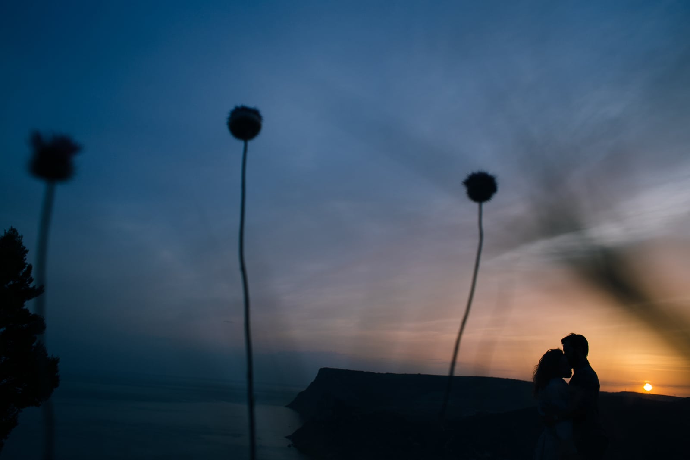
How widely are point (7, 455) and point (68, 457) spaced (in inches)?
417

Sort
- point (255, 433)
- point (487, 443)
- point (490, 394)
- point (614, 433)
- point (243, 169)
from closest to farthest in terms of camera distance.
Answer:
point (255, 433), point (243, 169), point (614, 433), point (487, 443), point (490, 394)

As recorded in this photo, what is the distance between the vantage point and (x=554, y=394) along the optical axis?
494 cm

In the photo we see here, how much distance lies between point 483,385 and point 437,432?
89.2 feet

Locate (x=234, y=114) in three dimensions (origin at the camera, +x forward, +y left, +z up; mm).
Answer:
(6859, 1862, 1945)

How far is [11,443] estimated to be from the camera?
77.6 meters

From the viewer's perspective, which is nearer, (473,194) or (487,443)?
(473,194)

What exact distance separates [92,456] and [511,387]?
7234cm

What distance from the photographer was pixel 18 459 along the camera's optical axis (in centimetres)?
6194

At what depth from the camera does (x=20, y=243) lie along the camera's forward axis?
2267 centimetres

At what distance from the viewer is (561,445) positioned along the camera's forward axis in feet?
16.2

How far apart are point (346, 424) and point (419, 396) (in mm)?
18259

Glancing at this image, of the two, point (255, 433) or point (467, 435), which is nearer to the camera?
point (255, 433)

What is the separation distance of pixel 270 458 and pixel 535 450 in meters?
77.5

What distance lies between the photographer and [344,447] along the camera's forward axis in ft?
203

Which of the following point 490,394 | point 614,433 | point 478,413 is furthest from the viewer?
point 490,394

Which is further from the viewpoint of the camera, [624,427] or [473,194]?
[624,427]

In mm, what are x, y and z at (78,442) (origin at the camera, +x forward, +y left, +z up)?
(78312, 51166, -40933)

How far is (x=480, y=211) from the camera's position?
5.77 meters

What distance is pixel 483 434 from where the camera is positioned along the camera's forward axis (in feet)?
163

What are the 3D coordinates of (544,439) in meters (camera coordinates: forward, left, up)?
(5.25, -2.57, -2.70)

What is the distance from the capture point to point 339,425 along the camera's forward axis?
6894 centimetres

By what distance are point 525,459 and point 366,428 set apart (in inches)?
1038
